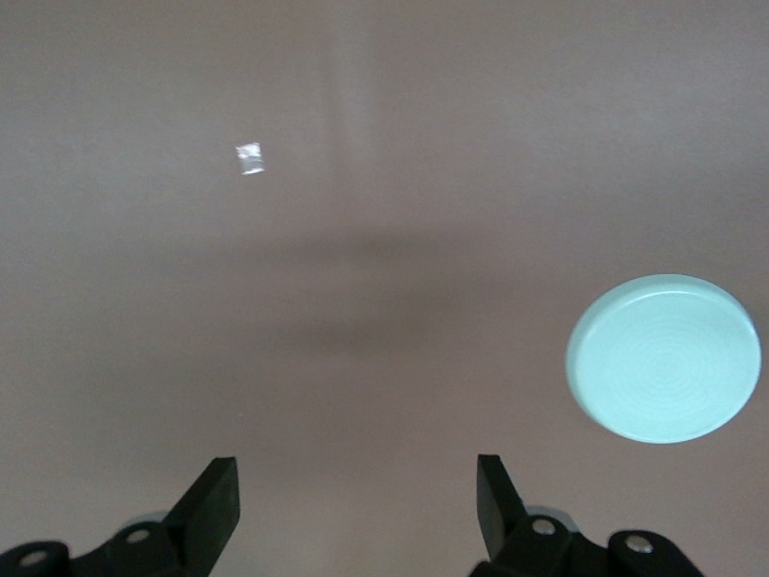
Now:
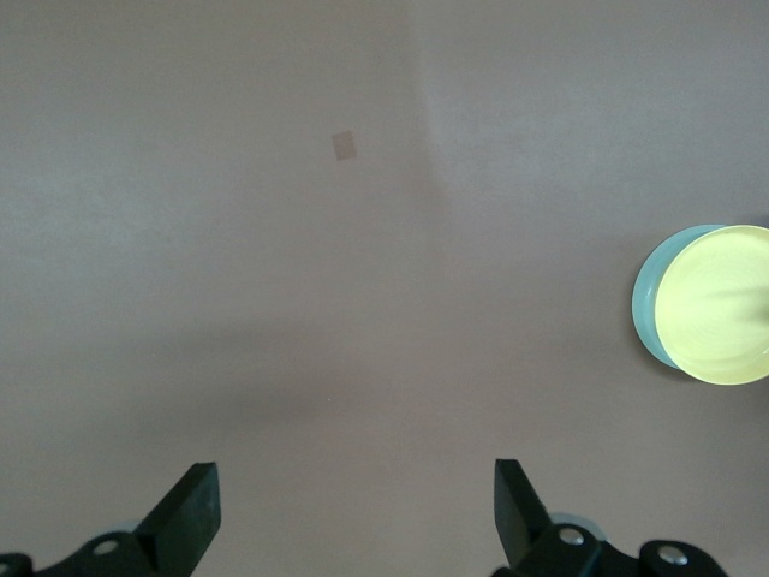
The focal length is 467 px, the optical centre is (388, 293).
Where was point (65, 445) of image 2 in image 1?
[15, 423]
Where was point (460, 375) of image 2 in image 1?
[369, 408]
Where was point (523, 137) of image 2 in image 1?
[444, 157]
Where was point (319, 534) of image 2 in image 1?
[234, 534]
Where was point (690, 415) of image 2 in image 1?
[626, 483]
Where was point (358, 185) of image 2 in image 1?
[264, 203]
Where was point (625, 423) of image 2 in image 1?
[548, 481]
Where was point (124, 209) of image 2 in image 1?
[46, 213]
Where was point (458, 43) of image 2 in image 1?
[372, 44]
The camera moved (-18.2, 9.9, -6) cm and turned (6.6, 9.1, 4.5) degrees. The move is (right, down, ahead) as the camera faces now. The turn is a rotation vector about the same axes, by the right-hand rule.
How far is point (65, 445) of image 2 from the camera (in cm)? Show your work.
In image 1: (15, 423)
Lens distortion: small
Without the rotation = (15, 423) rotated by (-6.6, -9.1, -4.5) degrees = (-132, 550)
Parallax in x = -132 - 65 = -197 px
Pixels from centre = -132 - 388 = -520 px
Depth = (focal length * move right - pixels from centre * move ahead) / parallax = (467 * (-18.2) - (-520) * (-6)) / (-197) = (-8499.4 - 3120) / (-197) = -11619.4 / (-197) = 59.0 cm
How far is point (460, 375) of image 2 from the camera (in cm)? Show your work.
In image 1: (369, 408)
Lens distortion: small
Without the rotation = (369, 408) rotated by (-6.6, -9.1, -4.5) degrees = (303, 474)
Parallax in x = 303 - 460 = -157 px
Pixels from centre = 303 - 388 = -85 px
Depth = (focal length * move right - pixels from centre * move ahead) / parallax = (467 * (-18.2) - (-85) * (-6)) / (-157) = (-8499.4 - 510) / (-157) = -9009.4 / (-157) = 57.4 cm
